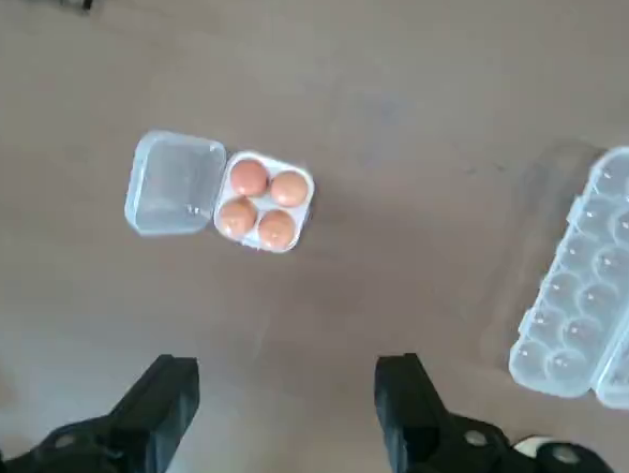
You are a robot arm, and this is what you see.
Operator: please estimate depth for pixel (130, 308)
Answer in centimeters. Reply in plain English.
Robot: About 54.6 cm.
Operator: Order pixel (255, 403) and pixel (628, 145) by distance to the camera: which is closest? Reply in plain English.
Robot: Pixel (628, 145) is the nearer one.
Operator: I want to know how far pixel (19, 444) is from the camera. Answer in centimeters. Reply in plain English.
Robot: Around 60.8 cm.
Operator: the depth at pixel (437, 107) in centimeters? Reply in plain English.
Robot: The camera is 47.0 cm from pixel (437, 107).
